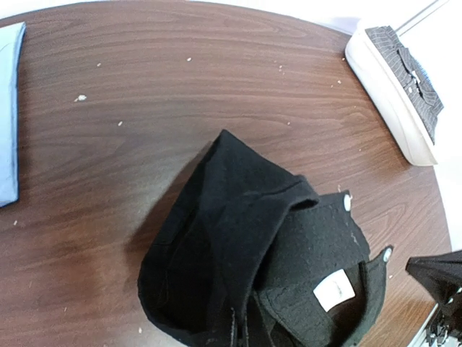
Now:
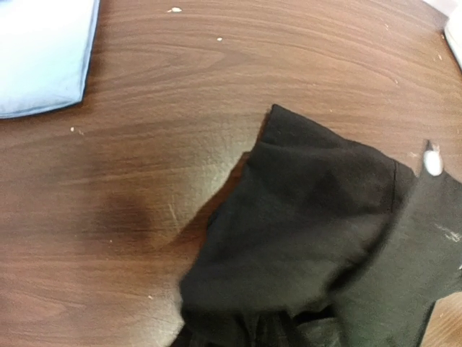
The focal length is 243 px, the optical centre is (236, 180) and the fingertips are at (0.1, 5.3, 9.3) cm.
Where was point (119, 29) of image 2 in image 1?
[37, 123]
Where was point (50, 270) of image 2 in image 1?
[24, 338]
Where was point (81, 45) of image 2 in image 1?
[8, 150]
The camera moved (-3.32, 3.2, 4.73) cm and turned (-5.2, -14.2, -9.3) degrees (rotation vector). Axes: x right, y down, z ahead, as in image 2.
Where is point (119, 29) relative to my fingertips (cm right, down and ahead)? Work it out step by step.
In image 1: (37, 123)
Lens distortion: too large to triangulate
Depth by eye ≈ 17.2 cm
Right of the camera ≈ -10.6 cm
Down from the camera ≈ -13.6 cm
Offset = (right, down, depth) - fingertips = (-10.6, -13.6, 17.2) - (0.1, 5.3, 9.3) = (-10.7, -18.9, 7.9) cm
Between the fingers? no
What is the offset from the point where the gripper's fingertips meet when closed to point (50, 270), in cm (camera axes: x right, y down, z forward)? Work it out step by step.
In image 1: (24, 338)
Lens distortion: too large to triangulate
Depth by eye ≈ 13.9 cm
Right of the camera ≈ -14.2 cm
Down from the camera ≈ 6.8 cm
Offset = (right, down, depth) - fingertips = (-14.2, 6.8, 13.9) - (0.1, 5.3, 9.3) = (-14.3, 1.5, 4.6) cm
Between the fingers? no
